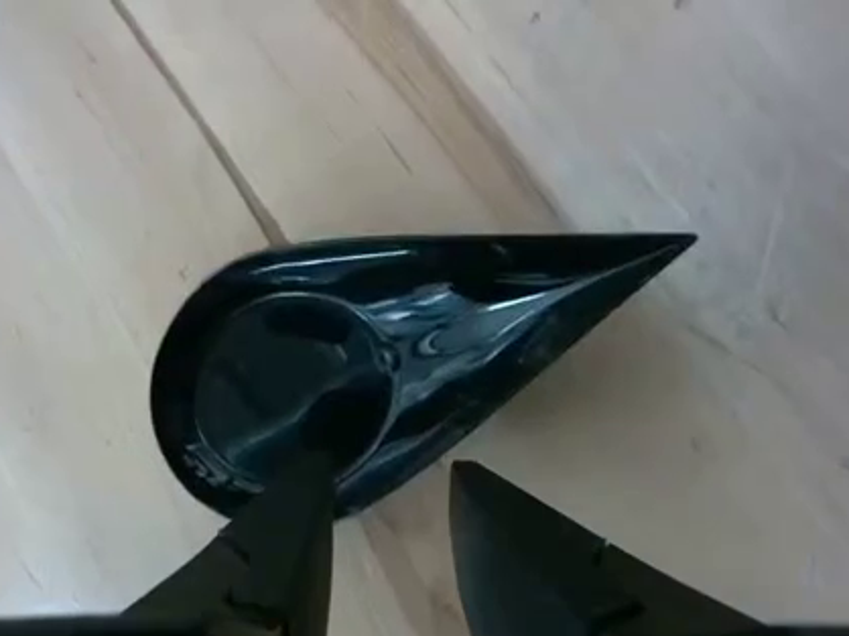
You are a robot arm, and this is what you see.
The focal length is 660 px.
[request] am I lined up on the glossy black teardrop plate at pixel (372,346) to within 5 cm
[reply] Yes.
